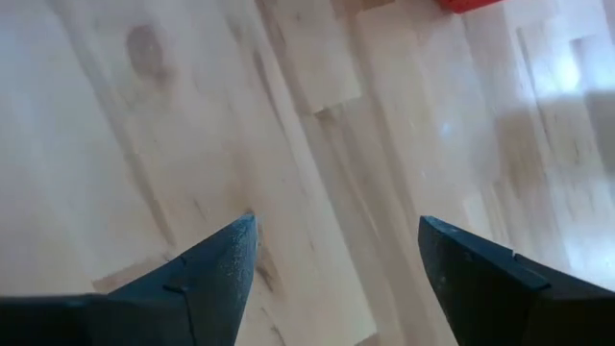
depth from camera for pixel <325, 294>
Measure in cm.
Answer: approximately 19.0 cm
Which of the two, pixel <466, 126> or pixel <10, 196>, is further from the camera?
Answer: pixel <466, 126>
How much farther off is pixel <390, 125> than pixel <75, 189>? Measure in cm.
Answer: approximately 4.5 cm
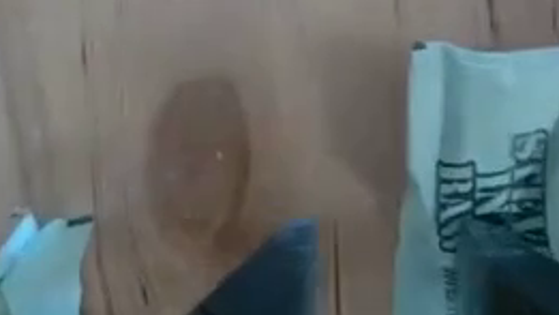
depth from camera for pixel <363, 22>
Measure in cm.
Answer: approximately 10.6 cm
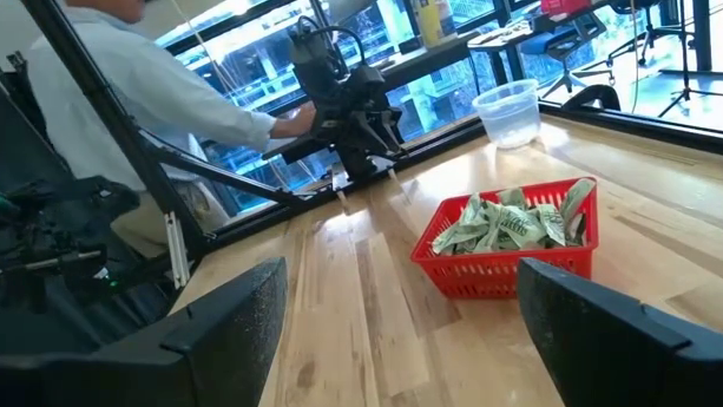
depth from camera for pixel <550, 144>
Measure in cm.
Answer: approximately 58.1 cm
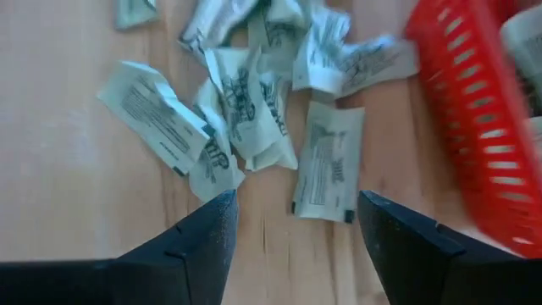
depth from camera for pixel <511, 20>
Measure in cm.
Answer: approximately 12.5 cm
